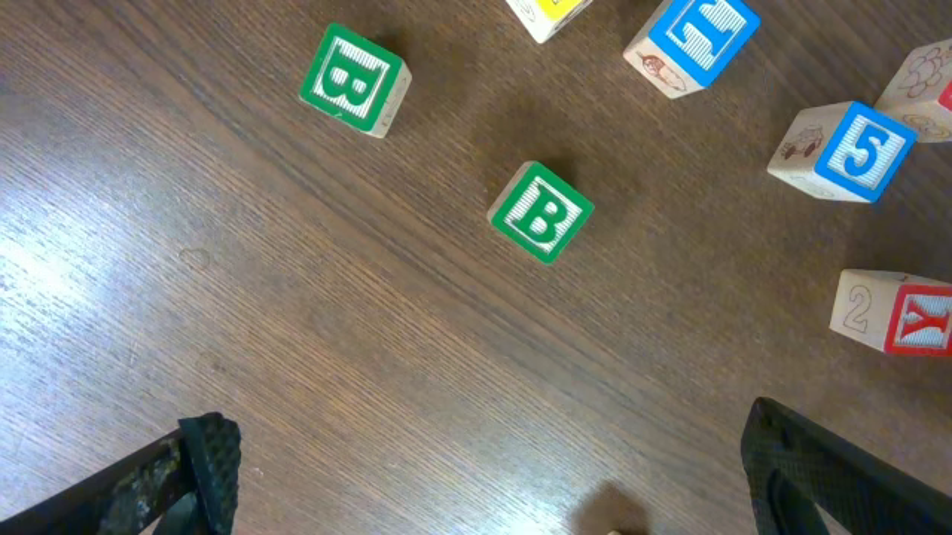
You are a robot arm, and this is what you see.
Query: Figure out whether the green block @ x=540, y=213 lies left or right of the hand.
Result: right
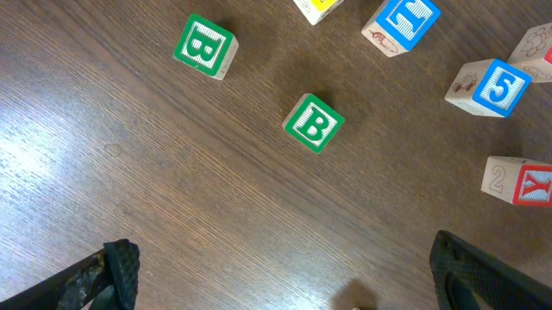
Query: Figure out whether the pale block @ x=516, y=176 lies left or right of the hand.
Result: right
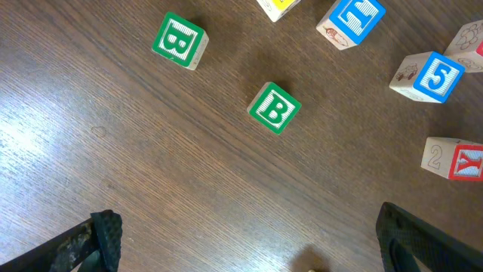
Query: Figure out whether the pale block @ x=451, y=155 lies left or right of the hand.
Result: right
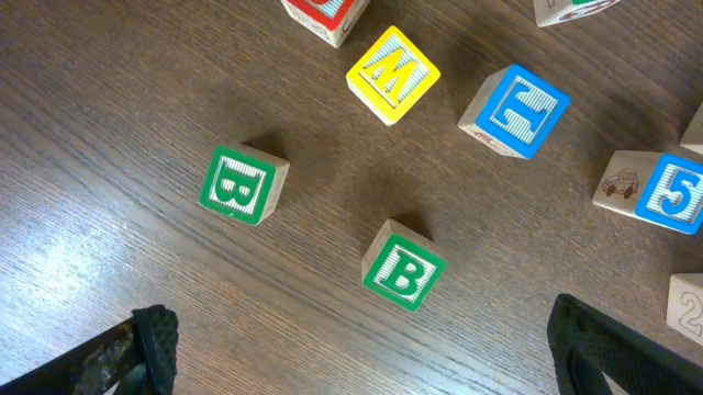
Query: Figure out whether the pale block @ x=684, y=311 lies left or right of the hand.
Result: right
